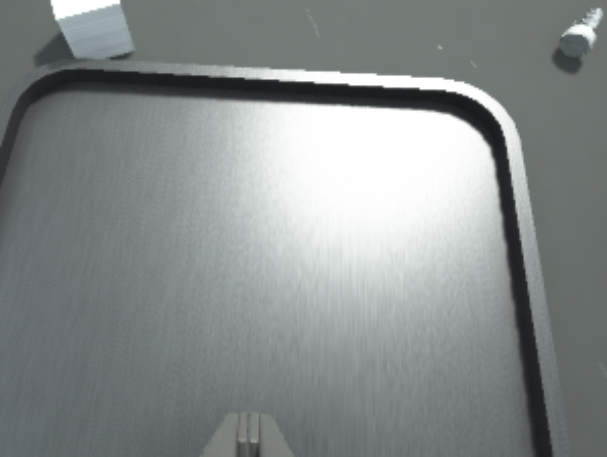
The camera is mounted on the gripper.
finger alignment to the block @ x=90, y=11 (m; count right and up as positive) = -0.076, 0.156
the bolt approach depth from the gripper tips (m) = 0.113
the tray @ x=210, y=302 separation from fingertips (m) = 0.067
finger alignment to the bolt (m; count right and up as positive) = 0.170, 0.150
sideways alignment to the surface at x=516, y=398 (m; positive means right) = 0.105
